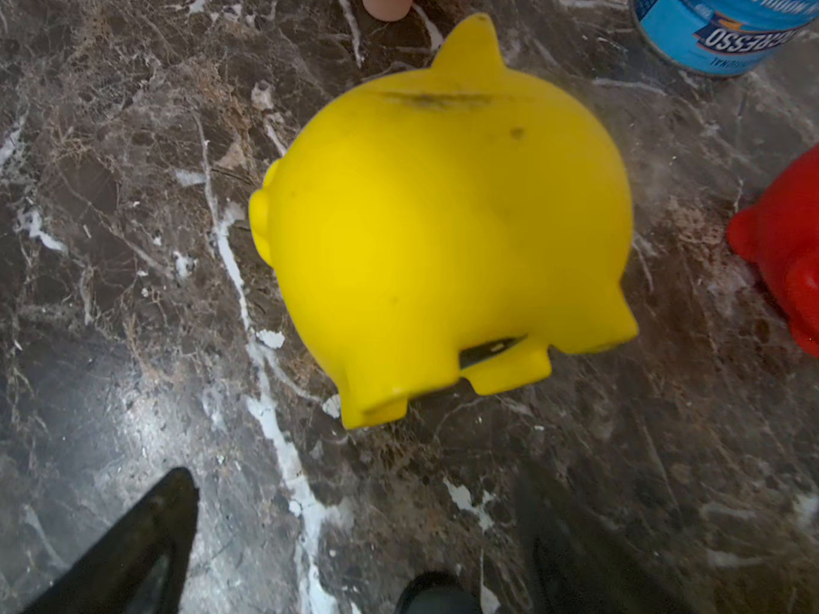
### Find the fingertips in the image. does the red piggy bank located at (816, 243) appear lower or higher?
Higher.

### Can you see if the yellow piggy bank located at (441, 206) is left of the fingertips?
no

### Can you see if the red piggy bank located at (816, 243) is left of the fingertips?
no

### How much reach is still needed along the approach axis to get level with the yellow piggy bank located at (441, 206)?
2.9 centimetres forward.

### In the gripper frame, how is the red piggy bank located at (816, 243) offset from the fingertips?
16.9 centimetres right, then 2.7 centimetres up, then 7.3 centimetres forward.

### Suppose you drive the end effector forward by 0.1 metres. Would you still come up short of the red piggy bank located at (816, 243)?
no

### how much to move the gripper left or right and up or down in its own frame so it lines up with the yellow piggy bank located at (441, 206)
2.0 centimetres right, then 5.6 centimetres up.

